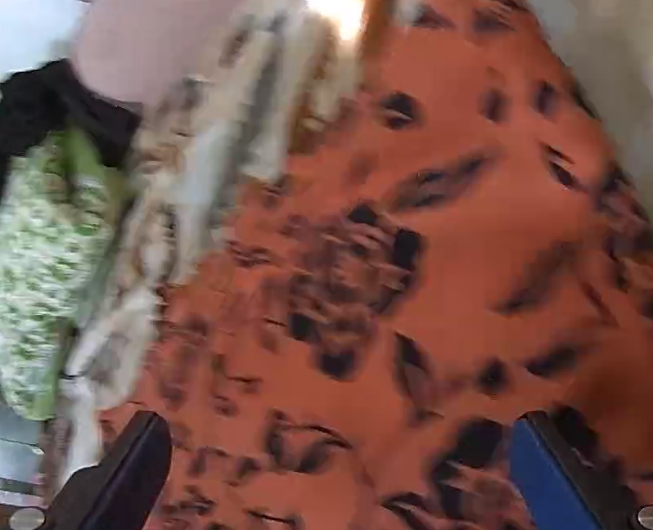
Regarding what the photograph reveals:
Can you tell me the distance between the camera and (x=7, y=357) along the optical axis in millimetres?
727

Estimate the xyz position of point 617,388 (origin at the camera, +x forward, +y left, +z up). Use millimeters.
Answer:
(105, -71, -30)

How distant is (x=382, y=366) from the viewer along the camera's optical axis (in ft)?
0.575

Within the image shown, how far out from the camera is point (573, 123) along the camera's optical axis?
0.134 metres

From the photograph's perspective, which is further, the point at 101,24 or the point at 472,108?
the point at 101,24

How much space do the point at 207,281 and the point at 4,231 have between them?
52.8 centimetres

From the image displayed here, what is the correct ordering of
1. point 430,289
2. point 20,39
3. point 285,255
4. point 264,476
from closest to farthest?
point 430,289 → point 264,476 → point 285,255 → point 20,39

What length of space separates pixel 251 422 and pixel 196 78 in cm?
49.0

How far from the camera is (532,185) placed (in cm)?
14.2

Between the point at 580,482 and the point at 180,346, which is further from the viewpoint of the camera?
the point at 180,346

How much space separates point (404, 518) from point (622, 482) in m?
0.077

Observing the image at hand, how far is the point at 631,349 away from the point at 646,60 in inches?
4.15

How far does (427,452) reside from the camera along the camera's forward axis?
0.149 meters

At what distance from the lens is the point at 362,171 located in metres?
0.225

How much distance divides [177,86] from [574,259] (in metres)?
0.596

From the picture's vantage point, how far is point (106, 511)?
7.6cm

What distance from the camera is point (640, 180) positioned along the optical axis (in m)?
0.137

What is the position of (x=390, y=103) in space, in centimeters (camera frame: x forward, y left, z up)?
(22.5, -3.0, 7.5)

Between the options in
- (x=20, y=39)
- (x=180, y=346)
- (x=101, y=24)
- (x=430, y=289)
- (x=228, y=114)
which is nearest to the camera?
(x=430, y=289)

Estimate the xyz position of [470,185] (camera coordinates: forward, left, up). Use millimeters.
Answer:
(165, -49, 27)

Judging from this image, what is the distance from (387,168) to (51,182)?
1.986 feet

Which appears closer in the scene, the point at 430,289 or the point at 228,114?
the point at 430,289

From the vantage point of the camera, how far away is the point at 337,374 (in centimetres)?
19.3
